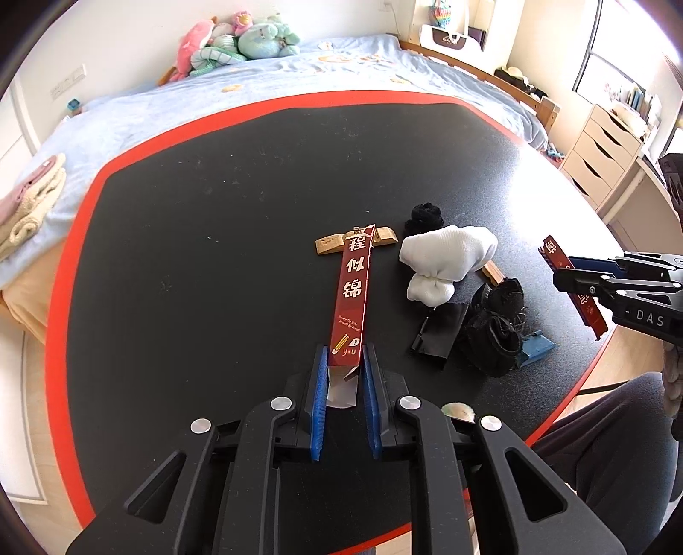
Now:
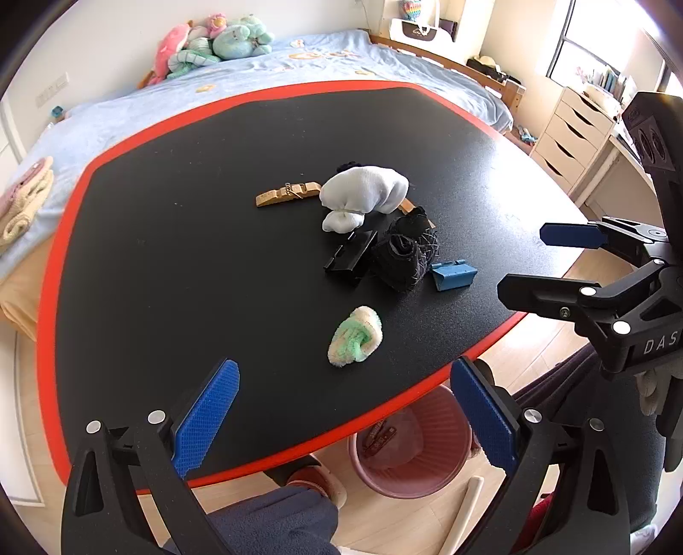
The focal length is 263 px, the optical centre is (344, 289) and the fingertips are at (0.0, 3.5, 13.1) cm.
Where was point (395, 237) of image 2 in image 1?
[494, 321]
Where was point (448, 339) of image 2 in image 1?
[523, 420]
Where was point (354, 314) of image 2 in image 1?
[448, 410]
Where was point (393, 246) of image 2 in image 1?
[493, 332]
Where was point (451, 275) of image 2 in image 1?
[535, 354]
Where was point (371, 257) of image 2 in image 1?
[462, 337]
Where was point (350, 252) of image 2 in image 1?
[435, 326]
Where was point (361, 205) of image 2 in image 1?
[457, 275]
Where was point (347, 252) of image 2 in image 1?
[432, 325]
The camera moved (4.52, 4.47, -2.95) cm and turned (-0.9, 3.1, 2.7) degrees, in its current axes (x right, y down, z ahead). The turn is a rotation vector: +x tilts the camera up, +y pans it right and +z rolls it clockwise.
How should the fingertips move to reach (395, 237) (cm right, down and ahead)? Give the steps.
In image 1: (494, 321)
Lens distortion: too large to triangulate
Depth ≈ 16.3 cm
Right of the camera = (x − centre x) × depth ÷ focal length = (395 − 344) × 16.3 ÷ 263 = 3.2 cm
Down from the camera = (y − centre y) × depth ÷ focal length = (237 − 289) × 16.3 ÷ 263 = -3.2 cm
Offset = (right, down, depth) − fingertips = (3.2, -3.2, 16.3) − (0.0, 3.5, 13.1) = (3.2, -6.7, 3.2) cm
Between the fingers? no
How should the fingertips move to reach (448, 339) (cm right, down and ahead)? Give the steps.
In image 1: (523, 420)
Lens distortion: too large to triangulate
Depth ≈ 16.5 cm
Right of the camera ≈ 6.9 cm
Down from the camera ≈ 3.4 cm
Offset = (right, down, depth) − fingertips = (6.9, 3.4, 16.5) − (0.0, 3.5, 13.1) = (6.9, -0.1, 3.4) cm
Between the fingers? no
